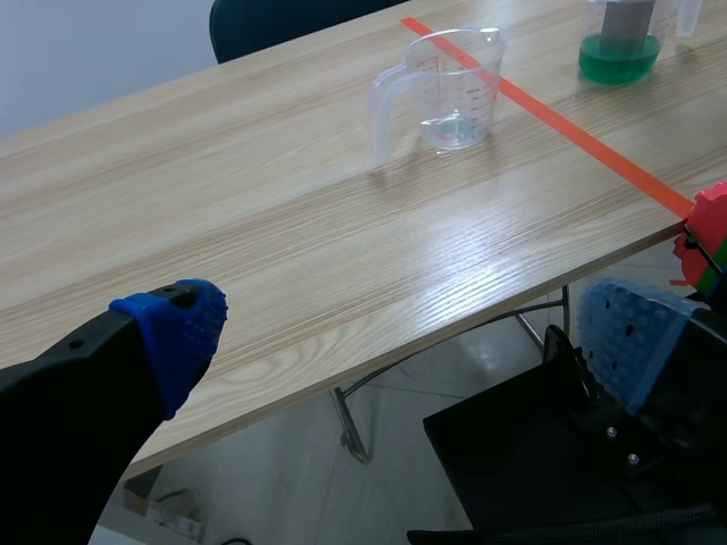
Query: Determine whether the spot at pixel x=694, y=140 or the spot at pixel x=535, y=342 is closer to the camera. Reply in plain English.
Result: That's the spot at pixel x=694, y=140.
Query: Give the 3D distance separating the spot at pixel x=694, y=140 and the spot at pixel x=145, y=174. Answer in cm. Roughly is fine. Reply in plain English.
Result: About 56 centimetres.
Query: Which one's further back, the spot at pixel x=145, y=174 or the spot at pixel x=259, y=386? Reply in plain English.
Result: The spot at pixel x=145, y=174 sits farther back.
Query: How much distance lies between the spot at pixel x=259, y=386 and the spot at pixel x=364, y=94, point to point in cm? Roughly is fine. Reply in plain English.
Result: Approximately 39 centimetres.
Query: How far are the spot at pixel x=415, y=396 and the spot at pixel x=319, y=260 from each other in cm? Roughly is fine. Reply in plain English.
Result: About 76 centimetres.
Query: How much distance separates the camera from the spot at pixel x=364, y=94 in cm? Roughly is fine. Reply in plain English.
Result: It's about 55 centimetres away.
